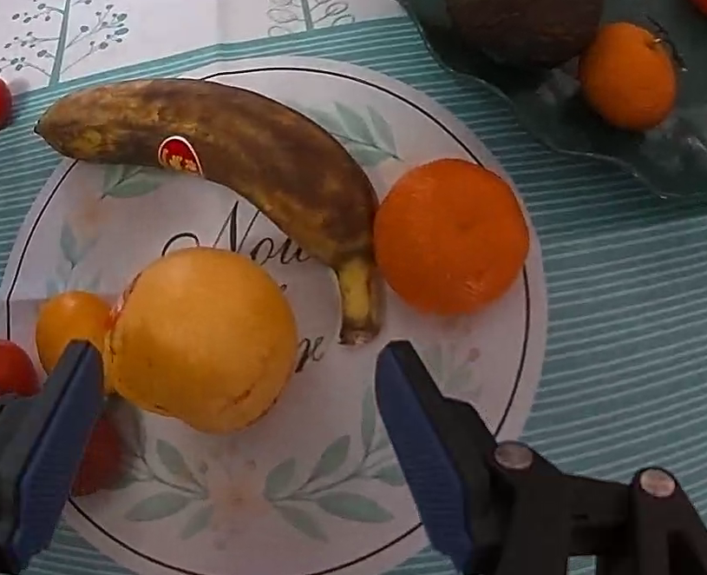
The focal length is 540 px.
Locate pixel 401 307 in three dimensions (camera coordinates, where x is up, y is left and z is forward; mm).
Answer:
(-7, -16, 174)

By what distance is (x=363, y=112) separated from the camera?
0.197 m

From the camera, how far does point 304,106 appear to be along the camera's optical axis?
0.199 m

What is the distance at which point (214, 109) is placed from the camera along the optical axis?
0.530ft

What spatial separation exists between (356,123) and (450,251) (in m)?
0.078

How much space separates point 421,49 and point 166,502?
0.648ft

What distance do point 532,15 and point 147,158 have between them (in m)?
0.144

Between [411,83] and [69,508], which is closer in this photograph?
[69,508]

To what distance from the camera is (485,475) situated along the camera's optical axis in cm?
8.1

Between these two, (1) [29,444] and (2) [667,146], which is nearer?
(1) [29,444]

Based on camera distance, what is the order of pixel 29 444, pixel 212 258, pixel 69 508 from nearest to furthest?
pixel 29 444, pixel 212 258, pixel 69 508

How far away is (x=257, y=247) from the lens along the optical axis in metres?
0.183

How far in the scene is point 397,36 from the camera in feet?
0.681

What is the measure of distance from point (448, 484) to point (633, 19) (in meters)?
0.219

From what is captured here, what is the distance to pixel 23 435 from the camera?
0.245 feet

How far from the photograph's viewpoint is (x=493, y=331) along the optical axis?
171mm

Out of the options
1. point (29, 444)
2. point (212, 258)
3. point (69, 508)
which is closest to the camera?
point (29, 444)

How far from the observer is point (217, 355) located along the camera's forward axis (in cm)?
12.7

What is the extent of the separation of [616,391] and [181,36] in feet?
0.759

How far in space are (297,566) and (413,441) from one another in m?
0.084

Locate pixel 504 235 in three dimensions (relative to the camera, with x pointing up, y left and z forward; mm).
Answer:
(13, -43, 145)

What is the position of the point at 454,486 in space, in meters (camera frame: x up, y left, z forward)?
(-0.032, -0.017, 0.080)
